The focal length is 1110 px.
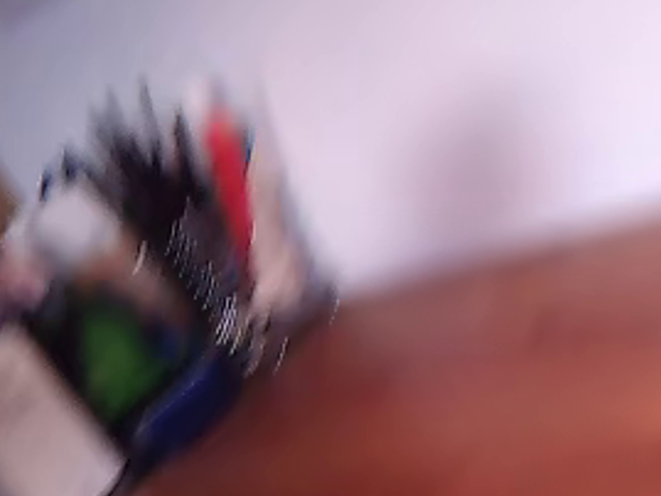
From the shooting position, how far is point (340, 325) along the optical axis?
3.325 ft

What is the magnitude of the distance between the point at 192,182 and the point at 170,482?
0.330 meters

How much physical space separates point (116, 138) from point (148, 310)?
18.1 cm

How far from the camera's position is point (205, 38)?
1.022m

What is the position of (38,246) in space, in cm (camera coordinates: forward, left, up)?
(103.3, 26.6, 0.0)

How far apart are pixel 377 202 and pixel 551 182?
0.579 feet

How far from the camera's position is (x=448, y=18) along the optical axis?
88.5 cm

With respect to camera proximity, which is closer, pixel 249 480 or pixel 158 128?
pixel 249 480

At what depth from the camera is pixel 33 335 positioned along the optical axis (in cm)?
100.1

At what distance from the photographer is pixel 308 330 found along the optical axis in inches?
41.59

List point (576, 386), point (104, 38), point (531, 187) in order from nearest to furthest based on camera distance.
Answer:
point (576, 386) < point (531, 187) < point (104, 38)

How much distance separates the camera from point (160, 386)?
103.5cm

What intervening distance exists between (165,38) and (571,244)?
1.382ft

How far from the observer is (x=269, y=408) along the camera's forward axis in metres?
0.923

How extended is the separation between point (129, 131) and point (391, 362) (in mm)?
407

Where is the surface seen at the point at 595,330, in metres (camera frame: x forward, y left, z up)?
(0.723, -0.174, -0.054)

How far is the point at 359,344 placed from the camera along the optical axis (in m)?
0.938

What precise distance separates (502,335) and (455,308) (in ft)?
0.324

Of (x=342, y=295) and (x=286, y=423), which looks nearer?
(x=286, y=423)

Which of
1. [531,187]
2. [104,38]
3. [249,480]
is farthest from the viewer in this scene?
[104,38]

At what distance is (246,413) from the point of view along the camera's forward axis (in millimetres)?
940

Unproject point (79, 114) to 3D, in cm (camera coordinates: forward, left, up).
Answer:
(116.2, 25.5, 13.6)
